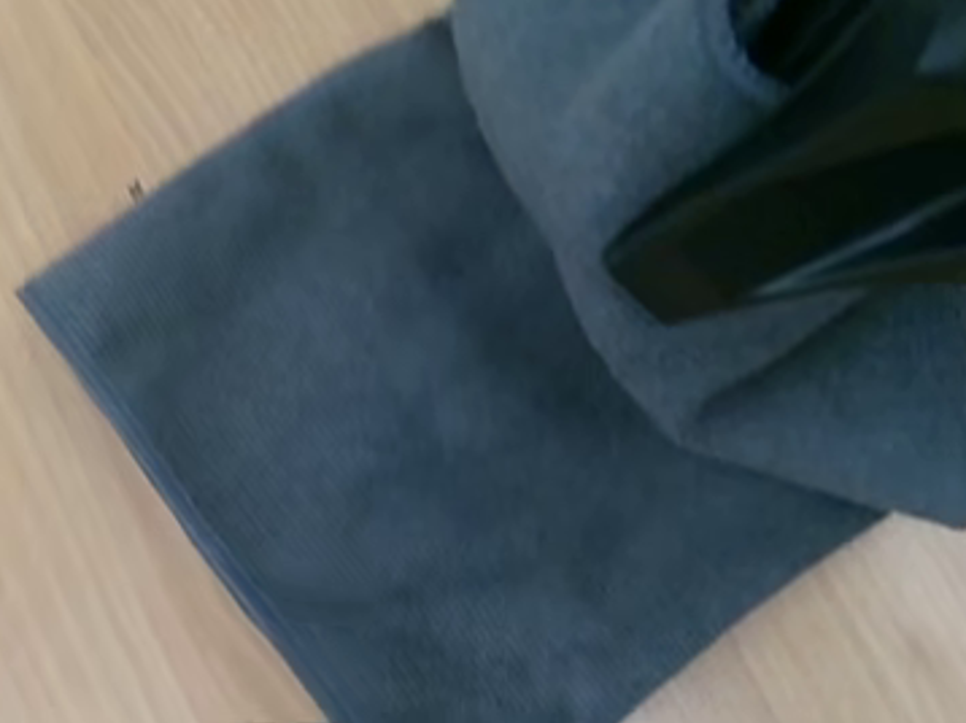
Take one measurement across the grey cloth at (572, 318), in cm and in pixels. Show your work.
Actual span ≈ 18.7 cm
Endpoints: (379, 49), (769, 593)
Apparent span = √((769 - 379)² + (593 - 49)²) = 669 px
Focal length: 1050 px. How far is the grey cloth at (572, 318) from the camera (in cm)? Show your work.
Depth = focal length · actual span / apparent span = 1050 · 18.7 / 669 = 29.3 cm
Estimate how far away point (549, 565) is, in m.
0.272
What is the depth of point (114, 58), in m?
0.312
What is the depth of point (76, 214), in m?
0.302
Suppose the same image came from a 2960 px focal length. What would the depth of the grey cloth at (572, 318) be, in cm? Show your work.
Depth = focal length · actual span / apparent span = 2960 · 18.7 / 669 = 82.7 cm
